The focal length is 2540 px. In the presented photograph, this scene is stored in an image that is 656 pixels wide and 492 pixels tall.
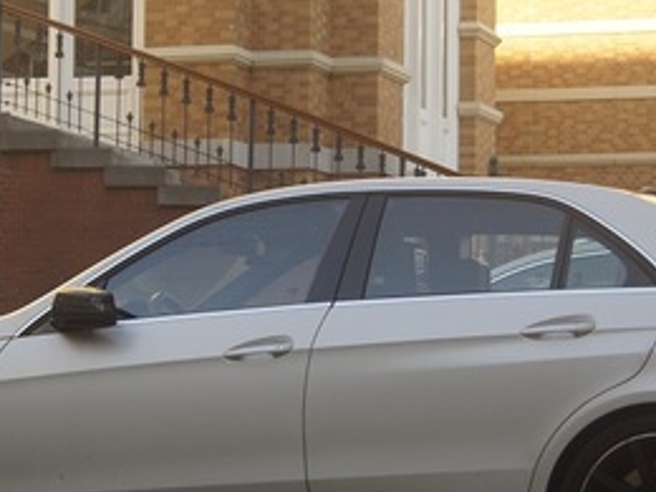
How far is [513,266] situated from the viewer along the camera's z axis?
9.09 meters

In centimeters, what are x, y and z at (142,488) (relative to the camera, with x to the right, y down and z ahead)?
(-67, 87, 916)

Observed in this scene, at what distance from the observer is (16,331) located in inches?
373

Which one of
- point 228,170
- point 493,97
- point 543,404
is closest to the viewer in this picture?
point 543,404

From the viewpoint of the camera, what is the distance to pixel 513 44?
122 ft

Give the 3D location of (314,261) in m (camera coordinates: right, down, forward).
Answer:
(-0.05, 0.05, 9.24)

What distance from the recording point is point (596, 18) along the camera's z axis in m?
36.6

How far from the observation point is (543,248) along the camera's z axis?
29.7ft

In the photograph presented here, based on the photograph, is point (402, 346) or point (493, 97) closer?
point (402, 346)

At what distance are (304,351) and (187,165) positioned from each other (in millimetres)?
12750

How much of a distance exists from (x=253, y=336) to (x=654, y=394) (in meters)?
1.46

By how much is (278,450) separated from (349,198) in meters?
1.01

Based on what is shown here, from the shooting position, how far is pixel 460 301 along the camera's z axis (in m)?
8.94

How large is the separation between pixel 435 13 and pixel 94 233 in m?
7.97

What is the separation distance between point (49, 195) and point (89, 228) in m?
0.48

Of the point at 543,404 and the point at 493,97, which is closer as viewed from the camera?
the point at 543,404

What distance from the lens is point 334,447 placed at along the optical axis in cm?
894

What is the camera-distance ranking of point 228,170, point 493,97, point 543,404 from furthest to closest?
point 493,97 > point 228,170 > point 543,404

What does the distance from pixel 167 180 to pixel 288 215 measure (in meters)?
11.2

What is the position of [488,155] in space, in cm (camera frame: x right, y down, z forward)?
(180, -102, 2861)

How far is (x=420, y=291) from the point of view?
9.09 metres

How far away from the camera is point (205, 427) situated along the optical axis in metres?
9.07
